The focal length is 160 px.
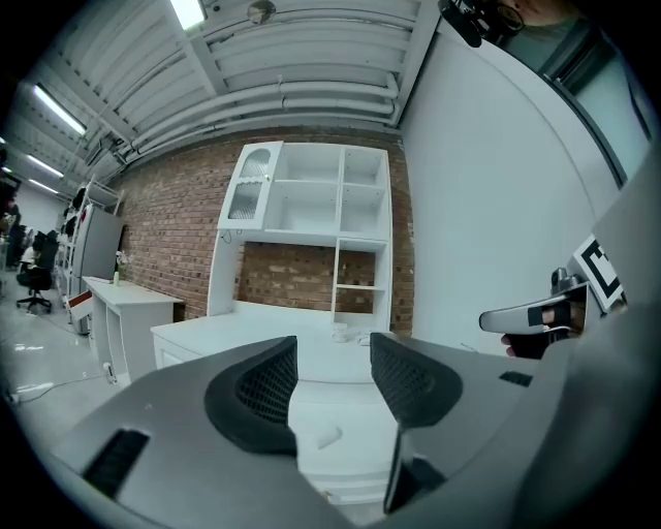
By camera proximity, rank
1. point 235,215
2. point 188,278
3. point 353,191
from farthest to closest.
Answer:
point 188,278 → point 353,191 → point 235,215

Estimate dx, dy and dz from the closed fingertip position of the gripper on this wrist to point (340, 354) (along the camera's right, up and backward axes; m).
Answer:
(0.023, -0.277, -0.400)

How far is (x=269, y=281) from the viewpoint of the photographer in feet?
3.39

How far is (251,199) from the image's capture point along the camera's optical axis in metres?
0.79

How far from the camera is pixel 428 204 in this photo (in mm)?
936

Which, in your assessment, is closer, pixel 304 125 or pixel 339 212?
pixel 339 212

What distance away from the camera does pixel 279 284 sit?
1034 millimetres

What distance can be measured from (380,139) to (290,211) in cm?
115.6

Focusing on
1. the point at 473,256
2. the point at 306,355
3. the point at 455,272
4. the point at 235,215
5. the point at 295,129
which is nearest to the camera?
the point at 306,355

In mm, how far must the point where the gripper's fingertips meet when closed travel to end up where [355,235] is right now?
716

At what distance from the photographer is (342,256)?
107.9 cm

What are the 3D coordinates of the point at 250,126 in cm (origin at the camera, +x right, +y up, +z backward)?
(-85.4, 143.6, -121.4)

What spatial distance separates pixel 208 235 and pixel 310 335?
44.48 inches

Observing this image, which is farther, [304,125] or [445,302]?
[304,125]

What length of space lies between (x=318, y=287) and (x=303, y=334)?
15.29 inches

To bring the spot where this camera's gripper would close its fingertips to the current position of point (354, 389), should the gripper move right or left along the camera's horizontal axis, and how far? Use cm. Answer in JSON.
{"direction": "right", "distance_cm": 6.2}

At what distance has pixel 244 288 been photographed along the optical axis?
1.02 m

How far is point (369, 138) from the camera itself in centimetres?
124.8

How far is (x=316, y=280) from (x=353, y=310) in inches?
12.87

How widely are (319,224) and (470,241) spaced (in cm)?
87.3

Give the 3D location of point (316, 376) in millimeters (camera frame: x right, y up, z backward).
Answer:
(-41, -306, -363)

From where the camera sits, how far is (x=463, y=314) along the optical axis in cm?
58.9

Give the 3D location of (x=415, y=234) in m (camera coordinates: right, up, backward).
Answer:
(0.642, 0.220, -1.097)

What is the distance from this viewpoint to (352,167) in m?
1.06

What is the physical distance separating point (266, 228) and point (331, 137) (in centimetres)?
112.3

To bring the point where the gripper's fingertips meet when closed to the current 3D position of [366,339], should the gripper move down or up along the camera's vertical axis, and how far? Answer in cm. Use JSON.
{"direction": "down", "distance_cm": 26.5}

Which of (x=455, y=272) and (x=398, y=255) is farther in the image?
(x=398, y=255)
